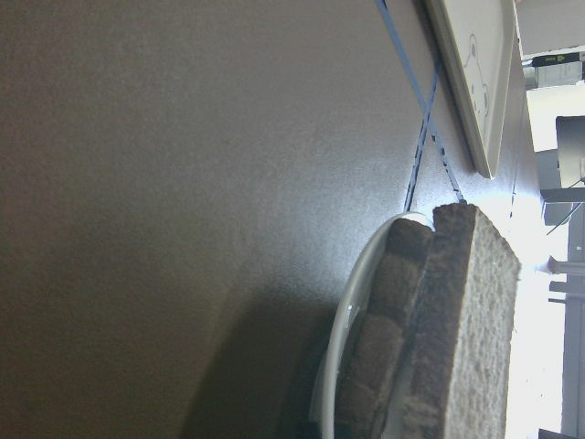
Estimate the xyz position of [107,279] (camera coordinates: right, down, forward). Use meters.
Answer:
(-0.046, 0.014, 0.105)

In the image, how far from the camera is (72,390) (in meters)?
0.099

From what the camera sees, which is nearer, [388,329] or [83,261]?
[83,261]

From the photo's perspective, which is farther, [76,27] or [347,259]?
[347,259]

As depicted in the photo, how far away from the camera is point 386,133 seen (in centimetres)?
24.5

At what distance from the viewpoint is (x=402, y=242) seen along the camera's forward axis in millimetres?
167

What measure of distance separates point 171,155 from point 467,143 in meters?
0.350

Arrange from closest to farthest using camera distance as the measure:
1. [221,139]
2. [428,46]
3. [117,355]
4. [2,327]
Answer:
[2,327] → [117,355] → [221,139] → [428,46]

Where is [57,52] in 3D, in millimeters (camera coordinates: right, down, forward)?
(-53, -38, 95)

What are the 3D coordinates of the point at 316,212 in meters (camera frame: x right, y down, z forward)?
(0.010, -0.004, 0.185)

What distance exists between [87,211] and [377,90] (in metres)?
0.178

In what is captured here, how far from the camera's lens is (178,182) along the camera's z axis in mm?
123

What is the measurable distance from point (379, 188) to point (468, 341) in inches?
4.18

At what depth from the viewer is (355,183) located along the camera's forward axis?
0.214 meters

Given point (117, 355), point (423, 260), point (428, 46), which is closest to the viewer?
point (117, 355)

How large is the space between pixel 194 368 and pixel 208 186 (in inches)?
2.19

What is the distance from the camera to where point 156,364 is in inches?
4.64

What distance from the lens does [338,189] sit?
0.200 meters

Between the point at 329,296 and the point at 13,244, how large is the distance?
0.134 metres

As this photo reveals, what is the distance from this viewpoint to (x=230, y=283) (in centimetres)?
14.1

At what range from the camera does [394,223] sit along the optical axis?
0.173 m

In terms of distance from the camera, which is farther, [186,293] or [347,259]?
[347,259]
